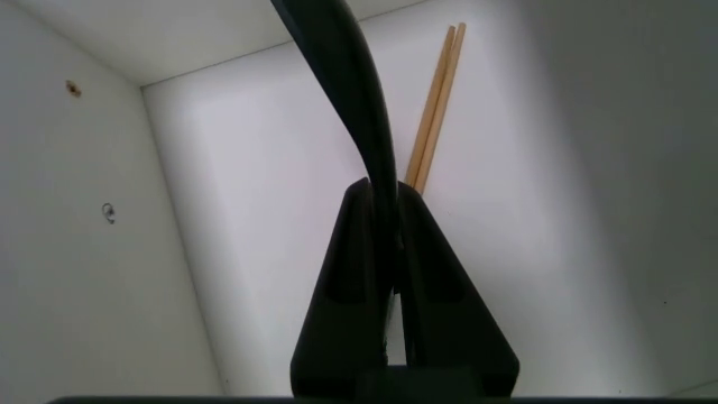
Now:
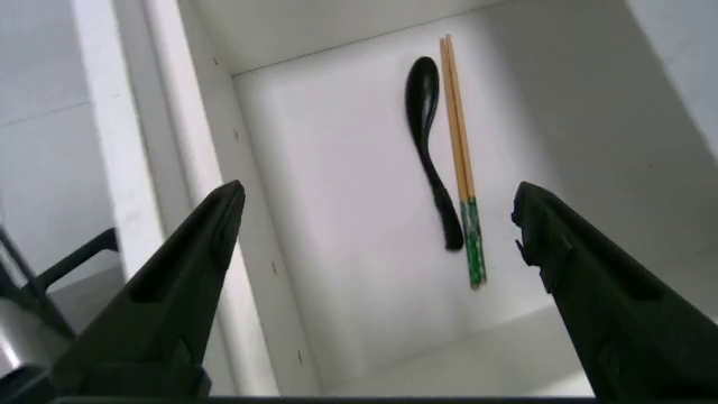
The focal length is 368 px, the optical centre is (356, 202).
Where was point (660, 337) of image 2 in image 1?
on the gripper
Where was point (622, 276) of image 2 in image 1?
on the gripper
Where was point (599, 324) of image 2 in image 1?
on the gripper
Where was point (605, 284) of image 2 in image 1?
on the gripper
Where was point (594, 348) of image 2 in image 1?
on the gripper
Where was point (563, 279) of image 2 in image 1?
on the gripper
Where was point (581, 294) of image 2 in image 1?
on the gripper
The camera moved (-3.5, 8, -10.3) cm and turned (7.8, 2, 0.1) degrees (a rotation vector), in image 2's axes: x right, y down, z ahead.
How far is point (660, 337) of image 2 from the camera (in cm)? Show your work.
In image 1: it moves with the camera, so can't triangulate
Depth ≈ 6.5 cm
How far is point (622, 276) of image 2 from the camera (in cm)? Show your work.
In image 1: it moves with the camera, so can't triangulate
Depth ≈ 8.0 cm
